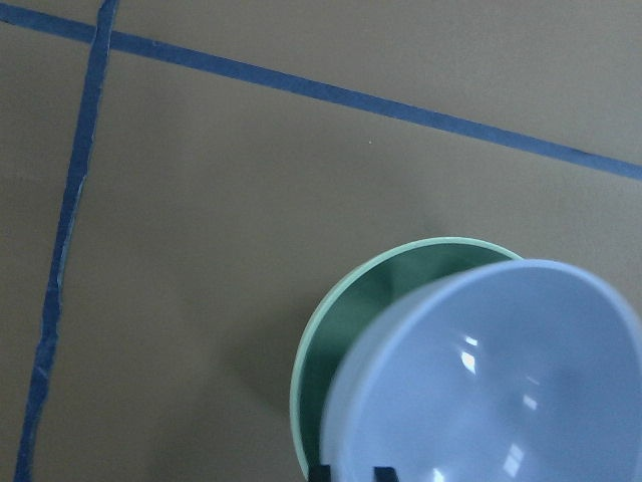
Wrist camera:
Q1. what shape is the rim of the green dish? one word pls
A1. Round

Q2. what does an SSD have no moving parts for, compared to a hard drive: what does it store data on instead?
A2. Flash memory chips

Q3. Guess how far the point at [351, 99] is from the lens. Use inches. Number only.
A3. 10.6

Q4. If I'm looking through this camera, how far away is the blue bowl at [502, 383] (inches)? Number only.
A4. 8.8

Q5. For the point at [264, 47] and the point at [564, 409], whose distance to the camera is larger?
A5. point at [264, 47]

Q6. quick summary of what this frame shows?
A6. A pale blue bowl is held or sitting over a green bowl on a brownish surface marked with blue lines.

Q7. Depth reading at the point at [176, 311] (inches)? Number only.
A7. 10.0

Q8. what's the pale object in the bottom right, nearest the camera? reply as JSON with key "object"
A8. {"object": "bowl"}

